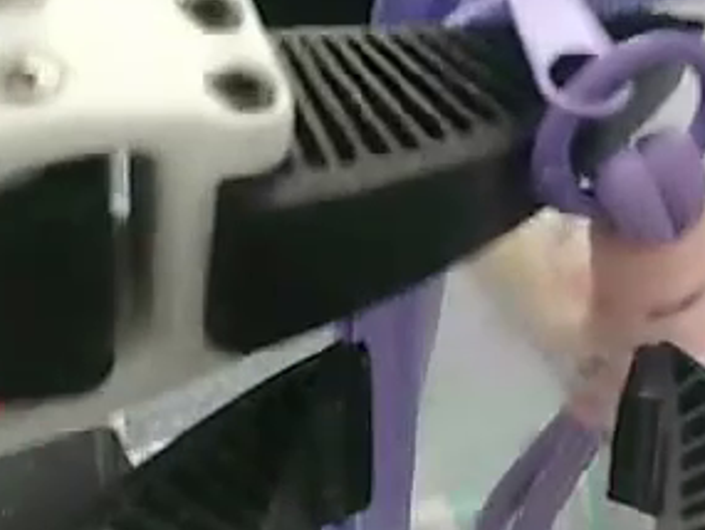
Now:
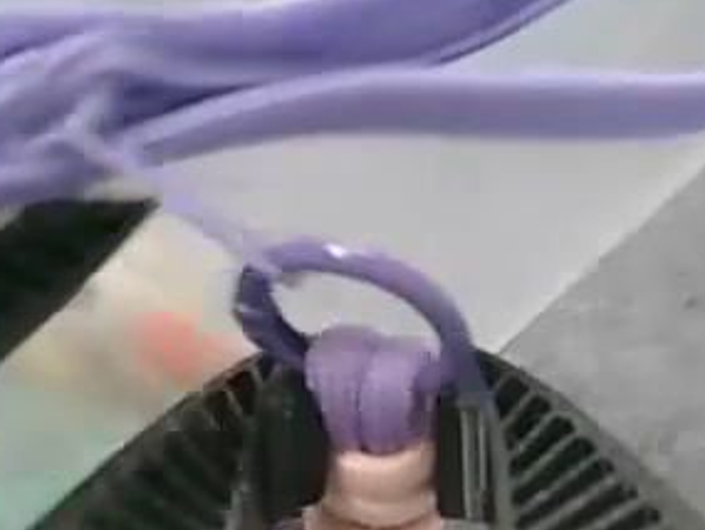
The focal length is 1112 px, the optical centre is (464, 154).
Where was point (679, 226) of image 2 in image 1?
out of view
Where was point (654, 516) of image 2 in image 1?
on the gripper
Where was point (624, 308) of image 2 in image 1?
out of view
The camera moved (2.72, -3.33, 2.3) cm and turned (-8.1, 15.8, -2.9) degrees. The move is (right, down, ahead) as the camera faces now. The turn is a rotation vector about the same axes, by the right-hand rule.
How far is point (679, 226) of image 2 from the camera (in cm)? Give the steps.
Same point in image 1: out of view, so can't triangulate
Estimated depth ~ 38.2 cm
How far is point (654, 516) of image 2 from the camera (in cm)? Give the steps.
Same point in image 1: it moves with the camera, so can't triangulate
Estimated depth ~ 10.1 cm
